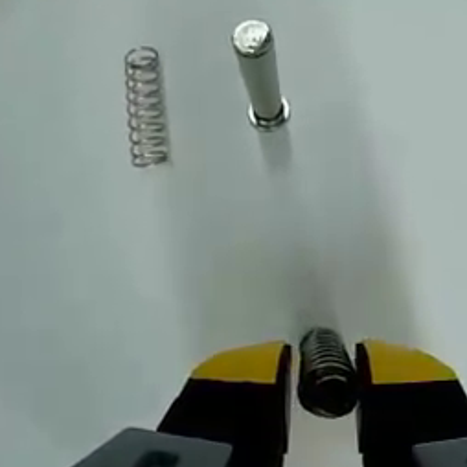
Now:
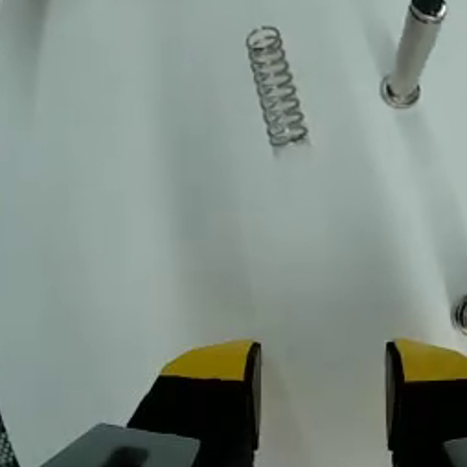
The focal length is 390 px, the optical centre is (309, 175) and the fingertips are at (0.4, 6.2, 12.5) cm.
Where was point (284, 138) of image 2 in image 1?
[146, 160]
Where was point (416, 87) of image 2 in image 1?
[279, 111]
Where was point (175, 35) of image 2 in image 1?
[74, 51]
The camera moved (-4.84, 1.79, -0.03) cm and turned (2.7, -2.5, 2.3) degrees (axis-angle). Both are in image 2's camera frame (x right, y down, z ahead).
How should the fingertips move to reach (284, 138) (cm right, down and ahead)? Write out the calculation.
In image 1: (146, 160)
Lens distortion: large, but it mostly cancels out here
With the camera's turn undone = (146, 160) rotated by (-2.7, 2.5, -2.3) degrees = (166, 185)
Disparity in x = 166 - 284 = -118 px
Pixels from centre = 166 - 309 = -143 px
Depth = (focal length * move right - pixels from centre * move ahead) / disparity = (390 * (-4.84) - (-143) * (-0.03)) / (-118) = (-1887.6 - 4.29) / (-118) = -1891.89 / (-118) = 16.0 cm
Right of the camera = (x - centre x) * depth / focal length = (284 - 309) * 16.0 / 390 = -1.0 cm
Down from the camera = (y - centre y) * depth / focal length = (138 - 175) * 16.0 / 390 = -1.5 cm
From the fingertips = (right, down, depth) - fingertips = (-1.0, -1.5, 16.0) - (0.4, 6.2, 12.5) = (-1.4, -7.7, 3.5) cm
Between the fingers? no
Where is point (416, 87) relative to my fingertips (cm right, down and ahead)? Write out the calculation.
In image 1: (279, 111)
Lens distortion: small
With the camera's turn undone = (279, 111) rotated by (-2.7, 2.5, -2.3) degrees = (294, 131)
Disparity in x = 294 - 416 = -122 px
Pixels from centre = 294 - 309 = -15 px
Depth = (focal length * move right - pixels from centre * move ahead) / disparity = (390 * (-4.84) - (-15) * (-0.03)) / (-122) = (-1887.6 - 0.45) / (-122) = -1888.05 / (-122) = 15.5 cm
Right of the camera: about 4.5 cm
Down from the camera: about -3.7 cm
From the fingertips = (right, down, depth) - fingertips = (4.5, -3.7, 15.5) - (0.4, 6.2, 12.5) = (4.1, -9.9, 3.0) cm
Between the fingers? no
